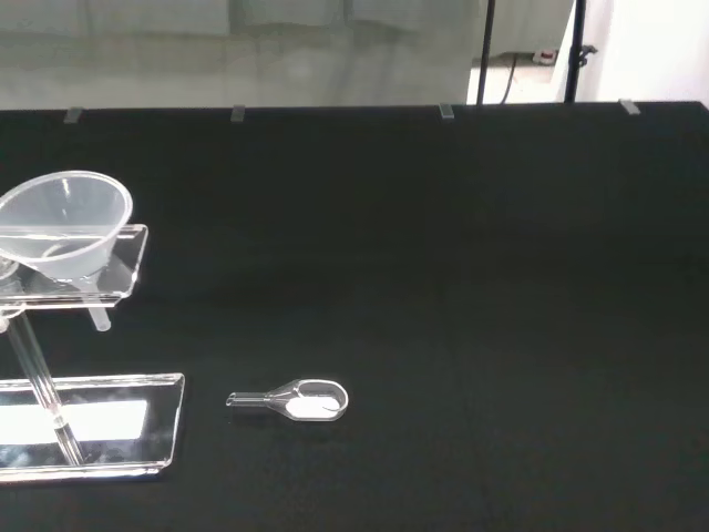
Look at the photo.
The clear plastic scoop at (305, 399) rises 2 cm from the work surface.
